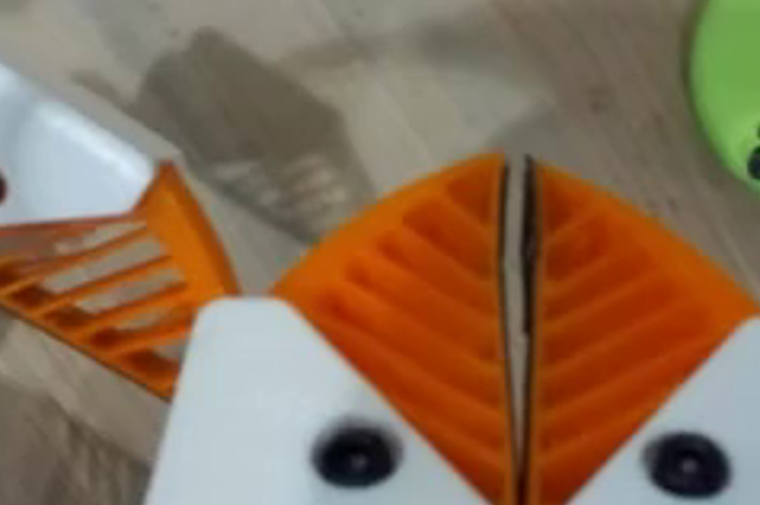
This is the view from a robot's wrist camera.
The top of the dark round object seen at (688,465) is 0.295 m above the table.
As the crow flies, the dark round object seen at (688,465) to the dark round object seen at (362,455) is 0.027 m.
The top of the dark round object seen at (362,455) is 0.295 m above the table.
